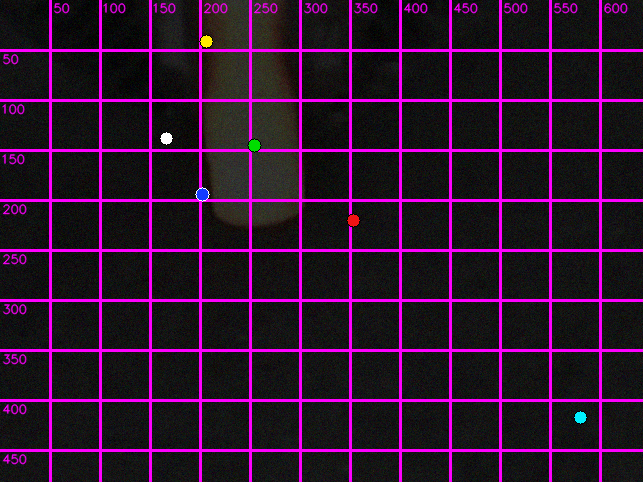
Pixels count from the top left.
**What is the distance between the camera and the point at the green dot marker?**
4.4 inches.

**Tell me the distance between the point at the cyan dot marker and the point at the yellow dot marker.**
2.1 inches.

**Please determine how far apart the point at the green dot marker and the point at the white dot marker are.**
0.5 inches.

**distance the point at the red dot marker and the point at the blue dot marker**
0.7 inches.

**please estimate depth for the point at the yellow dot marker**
4.6 inches.

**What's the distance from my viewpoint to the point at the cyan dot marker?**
4.3 inches.

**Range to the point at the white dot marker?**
4.7 inches.

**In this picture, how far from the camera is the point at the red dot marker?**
4.6 inches.

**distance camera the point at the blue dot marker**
4.6 inches.

